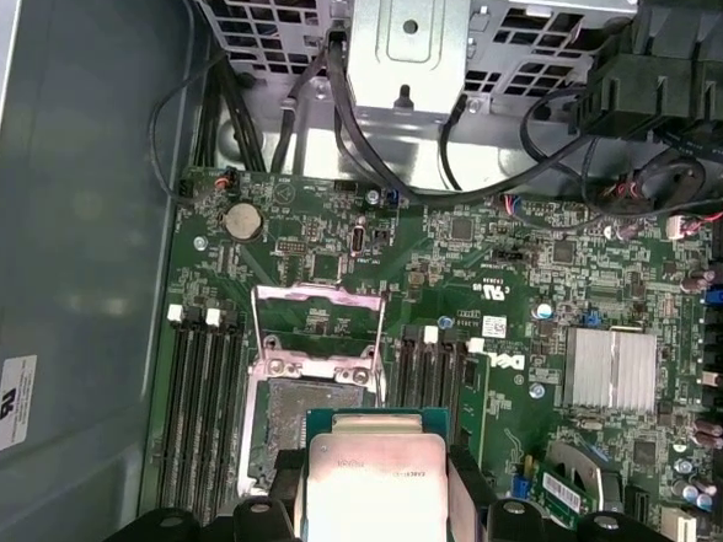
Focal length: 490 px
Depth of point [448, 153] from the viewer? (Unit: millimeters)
295mm.
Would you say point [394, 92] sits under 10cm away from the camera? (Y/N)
N.
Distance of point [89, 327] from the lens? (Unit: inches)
7.8in.
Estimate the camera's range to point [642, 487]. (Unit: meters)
0.266m.
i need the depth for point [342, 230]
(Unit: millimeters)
276mm.
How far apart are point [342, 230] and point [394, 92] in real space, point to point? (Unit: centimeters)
9.5cm.
